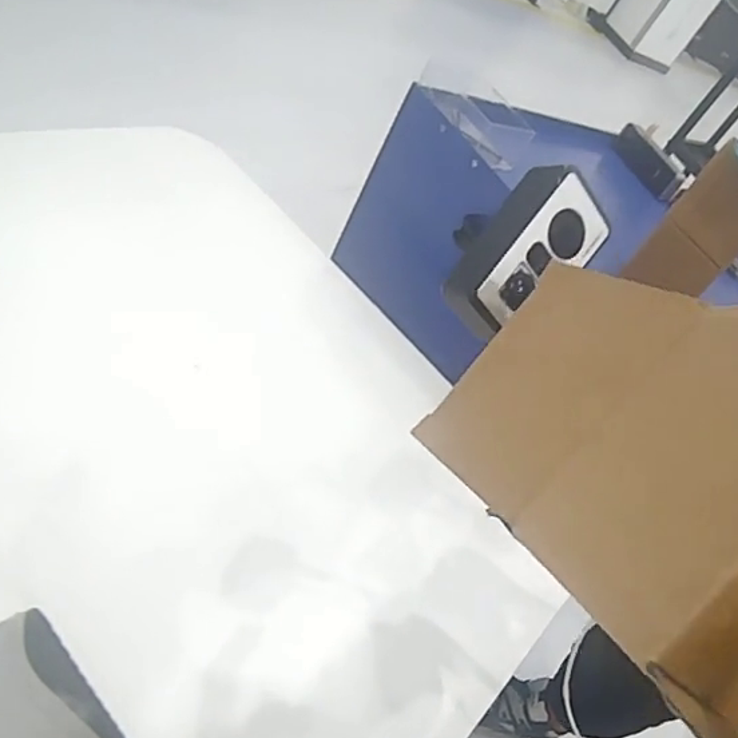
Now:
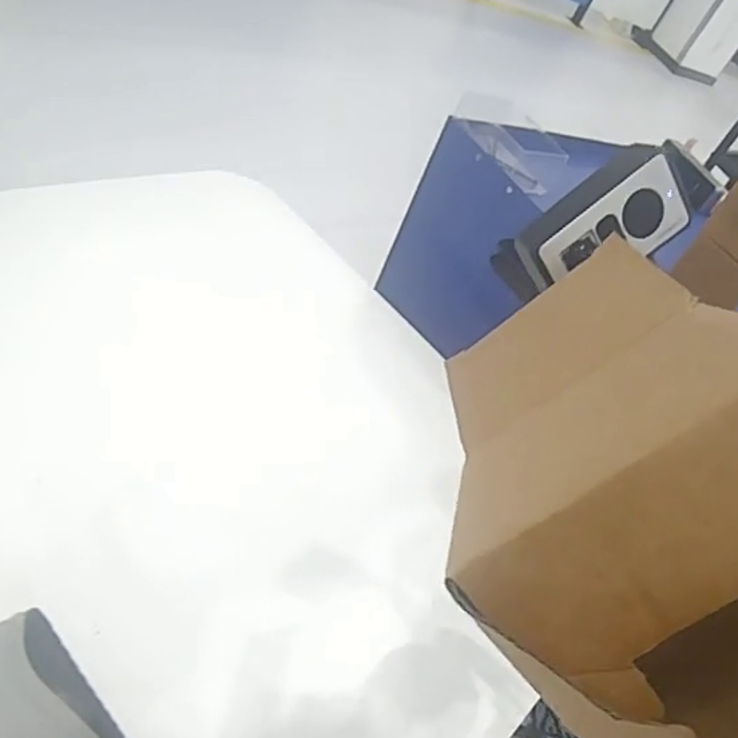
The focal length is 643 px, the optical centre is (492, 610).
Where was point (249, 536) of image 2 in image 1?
[204, 518]
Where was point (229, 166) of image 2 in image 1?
[171, 128]
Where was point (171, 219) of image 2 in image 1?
[117, 178]
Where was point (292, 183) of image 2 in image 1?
[238, 149]
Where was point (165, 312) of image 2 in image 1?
[110, 276]
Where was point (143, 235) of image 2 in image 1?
[86, 193]
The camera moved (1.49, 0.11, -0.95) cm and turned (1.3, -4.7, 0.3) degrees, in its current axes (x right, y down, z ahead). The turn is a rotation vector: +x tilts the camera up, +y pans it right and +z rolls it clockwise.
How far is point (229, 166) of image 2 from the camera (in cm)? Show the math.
In image 1: (171, 128)
Lens distortion: too large to triangulate
Estimated depth ≈ 180.4 cm
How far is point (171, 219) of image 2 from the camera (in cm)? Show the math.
In image 1: (117, 178)
Lens distortion: too large to triangulate
Estimated depth ≈ 56.8 cm
